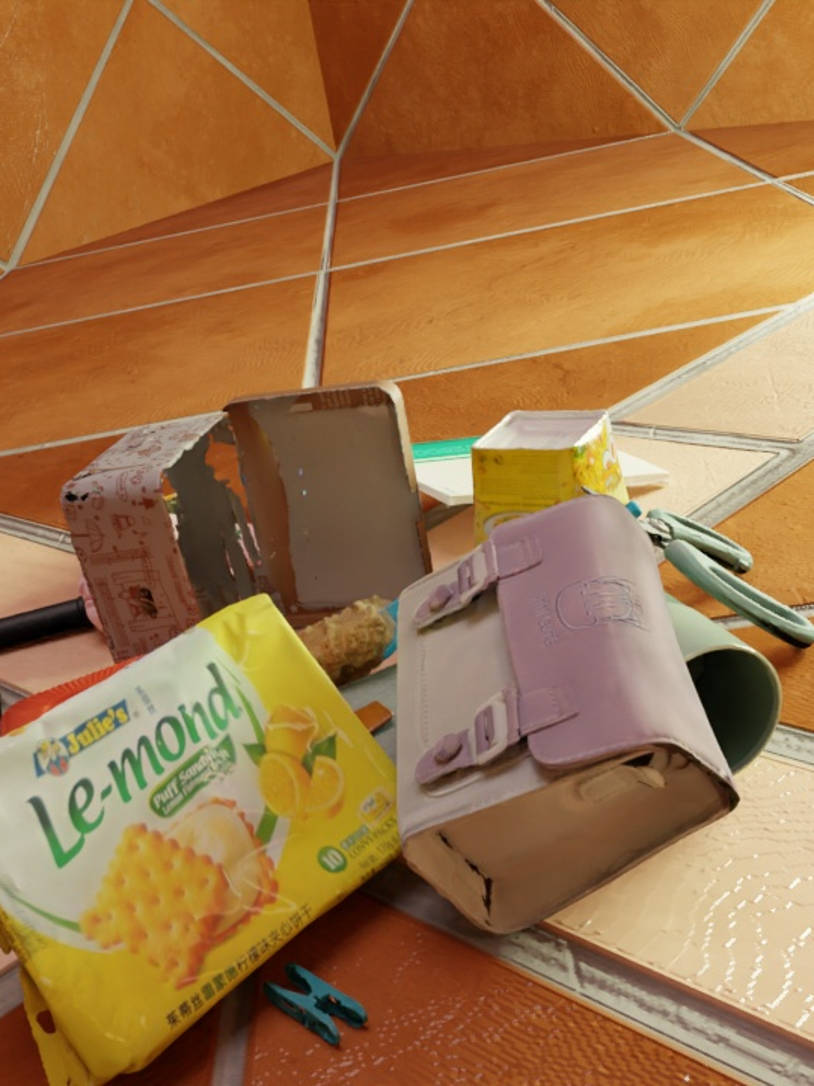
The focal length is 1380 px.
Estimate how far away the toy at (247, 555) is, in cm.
108.2
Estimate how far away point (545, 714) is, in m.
0.641
